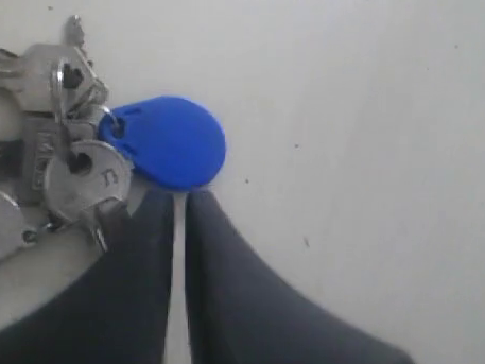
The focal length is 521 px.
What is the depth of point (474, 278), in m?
0.165
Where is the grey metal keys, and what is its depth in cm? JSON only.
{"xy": [63, 163], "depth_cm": 14.3}
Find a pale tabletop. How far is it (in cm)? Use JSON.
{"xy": [361, 38], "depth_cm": 19.4}
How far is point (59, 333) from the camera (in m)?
0.060
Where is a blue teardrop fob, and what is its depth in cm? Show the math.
Position in the image: (168, 143)
Edge pixels: (132, 103), (212, 180)
Apparent size = √((212 - 132)² + (180 - 103)²) = 111 px
Actual size ≈ 3.4 cm
Distance from the camera = focal length · actual size / apparent size = 521 · 3.4 / 111 = 16.0 cm
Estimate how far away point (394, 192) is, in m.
0.171
